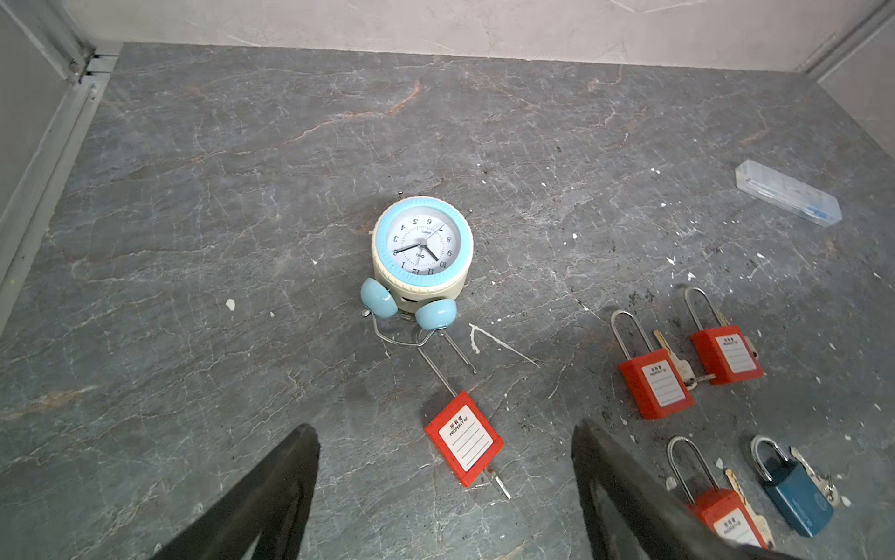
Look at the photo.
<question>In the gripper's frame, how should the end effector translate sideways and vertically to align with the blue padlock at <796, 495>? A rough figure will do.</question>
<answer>The sideways and vertical offset from the gripper's axis to the blue padlock at <796, 495> is 27 cm to the right and 17 cm down.</answer>
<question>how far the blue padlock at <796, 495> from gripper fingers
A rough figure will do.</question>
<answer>33 cm in a straight line.</answer>
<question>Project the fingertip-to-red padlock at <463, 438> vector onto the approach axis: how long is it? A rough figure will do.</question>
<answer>9 cm from the fingertips.</answer>
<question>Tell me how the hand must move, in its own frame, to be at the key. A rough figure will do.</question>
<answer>4 cm to the right, 15 cm down and 8 cm forward in the gripper frame.</answer>
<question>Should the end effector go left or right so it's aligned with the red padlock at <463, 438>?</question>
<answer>Right for the red padlock at <463, 438>.</answer>
